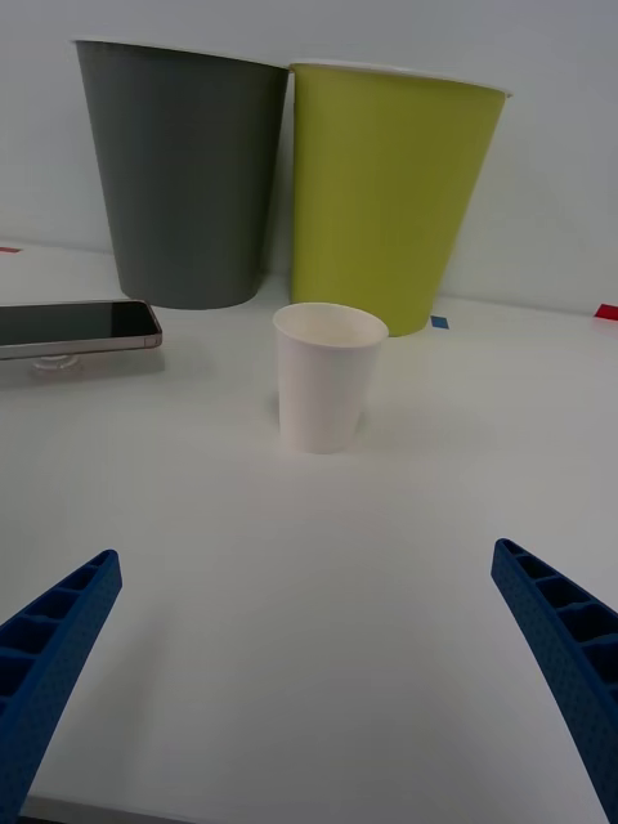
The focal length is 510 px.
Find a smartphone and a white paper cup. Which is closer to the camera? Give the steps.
Smartphone: pixel (71, 325), depth ≈ 37.8 cm
White paper cup: pixel (328, 376), depth ≈ 29.5 cm
Depths: 29.5 < 37.8
Closer to the camera: white paper cup
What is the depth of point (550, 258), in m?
0.63
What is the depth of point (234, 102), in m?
0.43
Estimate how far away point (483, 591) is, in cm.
25.2
